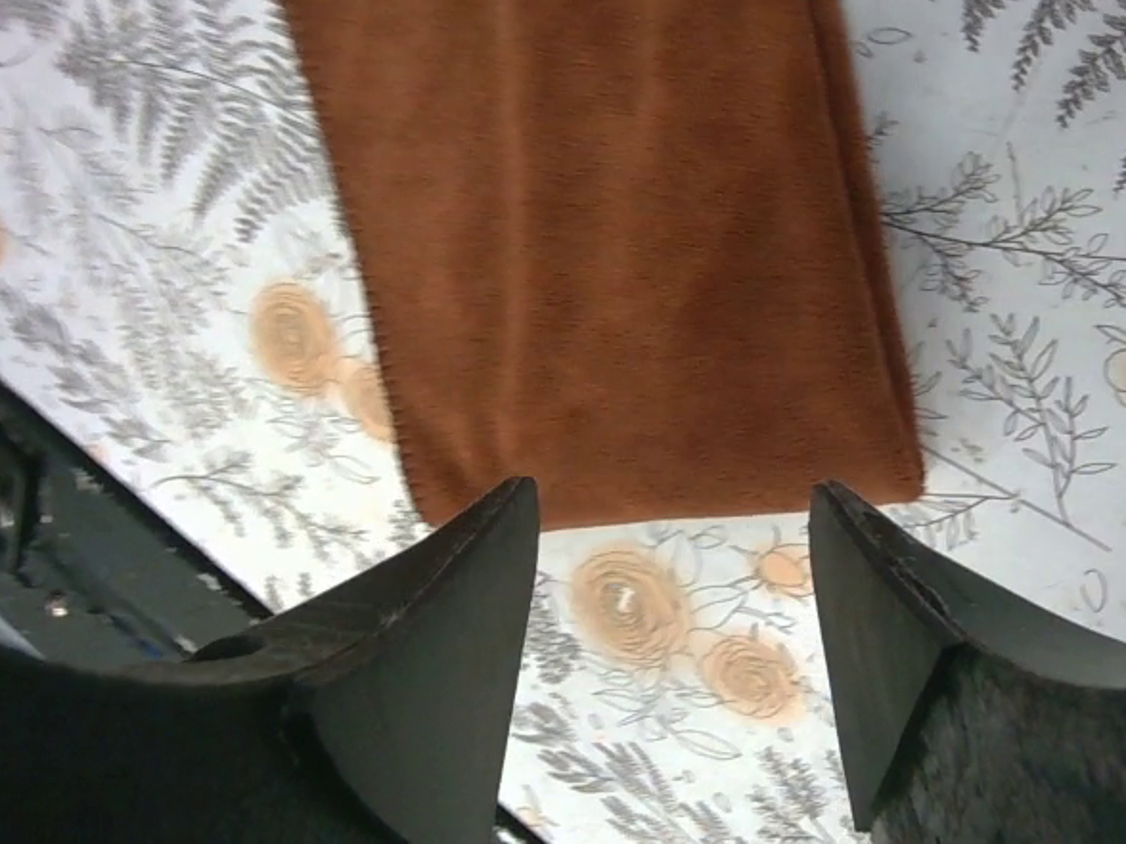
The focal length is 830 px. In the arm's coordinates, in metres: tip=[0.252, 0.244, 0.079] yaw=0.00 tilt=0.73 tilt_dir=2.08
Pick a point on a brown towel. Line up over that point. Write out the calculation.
Brown towel: pixel (581, 79)
Going straight down, the gripper lands at: (777, 404)
Gap right in the image: about -0.053 m
Gap up in the image: about 0.078 m
Image right, in the arm's axes = (cos(yaw), sin(yaw)) = (cos(0.00), sin(0.00)) = (1.000, 0.000)
Image up, in the arm's axes = (-sin(yaw), cos(yaw)) = (0.000, 1.000)
Move = gap right * image right + gap up * image up = -0.053 * (1.000, 0.000) + 0.078 * (0.000, 1.000) = (-0.053, 0.078) m
New position = tip + move = (0.252, 0.244) + (-0.053, 0.078) = (0.199, 0.322) m
Distance to move = sqrt((-0.053)^2 + 0.078^2) = 0.094 m
Lined up before the move (within 0.02 m)? 0.094 >= 0.02, so no
